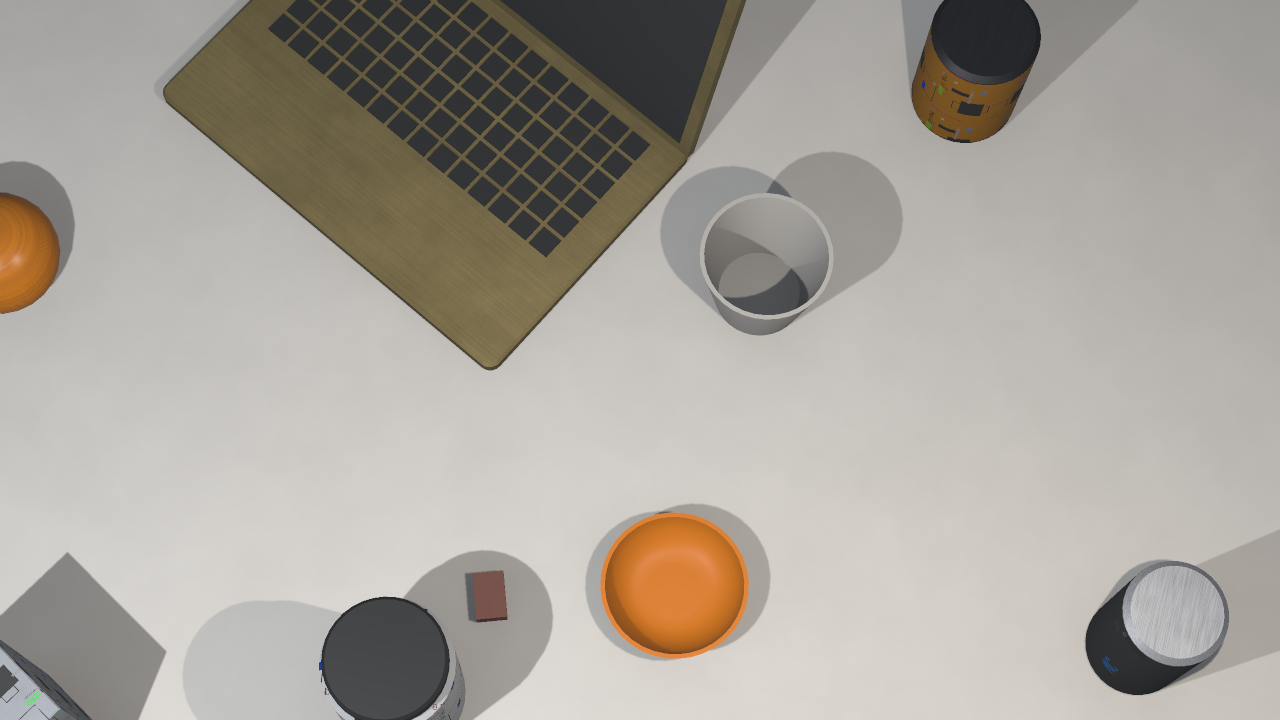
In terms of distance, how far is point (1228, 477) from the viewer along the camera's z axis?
62.32 inches

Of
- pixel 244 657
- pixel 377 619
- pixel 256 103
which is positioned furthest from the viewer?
pixel 256 103

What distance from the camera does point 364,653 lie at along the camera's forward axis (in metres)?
1.398

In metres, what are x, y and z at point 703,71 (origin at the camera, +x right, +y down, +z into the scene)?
(0.042, -0.192, 1.545)

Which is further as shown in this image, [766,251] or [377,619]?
[766,251]

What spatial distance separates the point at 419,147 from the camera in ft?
5.342

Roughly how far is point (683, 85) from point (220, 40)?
1.114 ft

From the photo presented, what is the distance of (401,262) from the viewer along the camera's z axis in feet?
5.263

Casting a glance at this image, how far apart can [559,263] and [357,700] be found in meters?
0.364

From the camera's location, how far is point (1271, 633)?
155.2 centimetres

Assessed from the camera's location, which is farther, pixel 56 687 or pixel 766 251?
pixel 766 251

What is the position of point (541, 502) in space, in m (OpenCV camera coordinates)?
(-0.067, 0.096, 1.568)

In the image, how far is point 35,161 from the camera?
163.3 cm

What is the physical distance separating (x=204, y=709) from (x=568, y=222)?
0.412 meters

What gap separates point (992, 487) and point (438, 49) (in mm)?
496

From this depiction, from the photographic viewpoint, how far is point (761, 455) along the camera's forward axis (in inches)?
62.25

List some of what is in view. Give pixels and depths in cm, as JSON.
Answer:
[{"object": "cup", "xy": [765, 261], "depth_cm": 161.8}, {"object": "bowl", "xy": [674, 585], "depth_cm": 154.9}]

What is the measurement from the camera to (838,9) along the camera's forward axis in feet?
5.512
